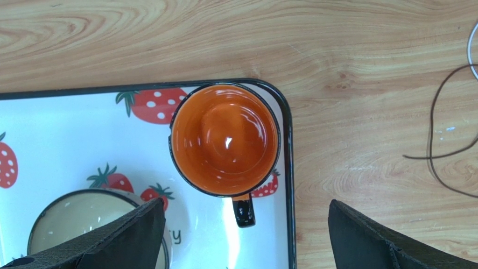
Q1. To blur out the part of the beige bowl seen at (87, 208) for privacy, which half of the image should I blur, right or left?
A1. left

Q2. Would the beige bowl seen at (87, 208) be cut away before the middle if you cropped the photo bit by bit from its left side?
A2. yes

